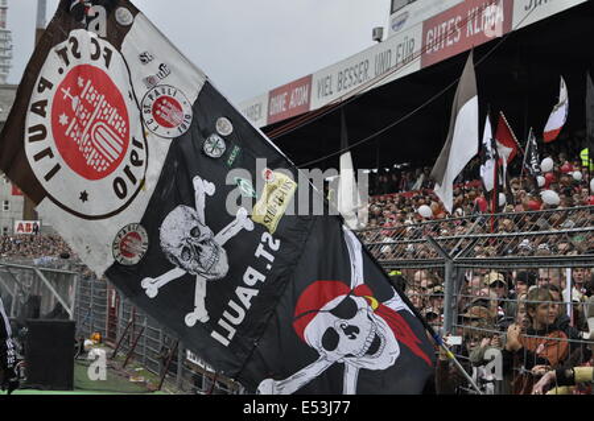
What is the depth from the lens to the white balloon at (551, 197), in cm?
1093.8
